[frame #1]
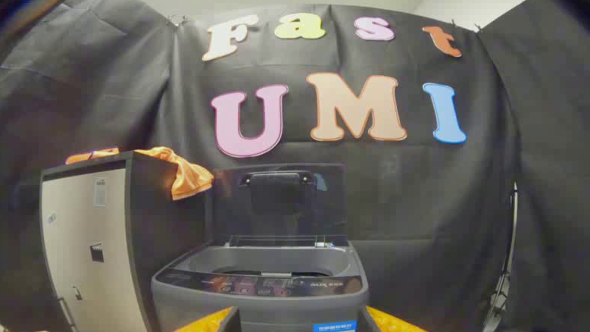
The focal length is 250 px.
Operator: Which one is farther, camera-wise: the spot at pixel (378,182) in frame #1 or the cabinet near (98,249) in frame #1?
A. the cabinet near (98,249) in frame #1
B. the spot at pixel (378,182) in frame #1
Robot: B. the spot at pixel (378,182) in frame #1
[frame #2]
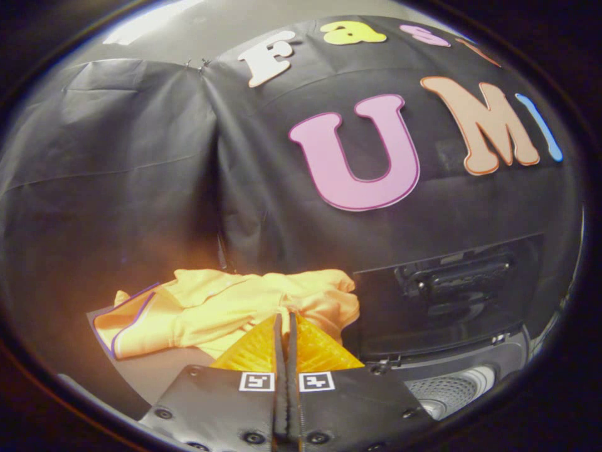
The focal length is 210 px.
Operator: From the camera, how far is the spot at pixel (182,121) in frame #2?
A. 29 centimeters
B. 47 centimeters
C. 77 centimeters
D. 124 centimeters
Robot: B. 47 centimeters
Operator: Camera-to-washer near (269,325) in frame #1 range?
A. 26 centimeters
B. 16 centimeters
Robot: A. 26 centimeters
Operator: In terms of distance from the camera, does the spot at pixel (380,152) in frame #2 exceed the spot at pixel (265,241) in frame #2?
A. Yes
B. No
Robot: B. No
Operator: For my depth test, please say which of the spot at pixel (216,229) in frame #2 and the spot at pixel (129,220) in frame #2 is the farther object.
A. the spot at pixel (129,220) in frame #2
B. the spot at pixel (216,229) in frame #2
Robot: B. the spot at pixel (216,229) in frame #2
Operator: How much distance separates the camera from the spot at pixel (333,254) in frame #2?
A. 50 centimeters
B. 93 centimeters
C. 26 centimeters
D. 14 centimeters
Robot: A. 50 centimeters
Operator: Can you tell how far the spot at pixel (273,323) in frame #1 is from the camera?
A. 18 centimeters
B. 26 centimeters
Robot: B. 26 centimeters
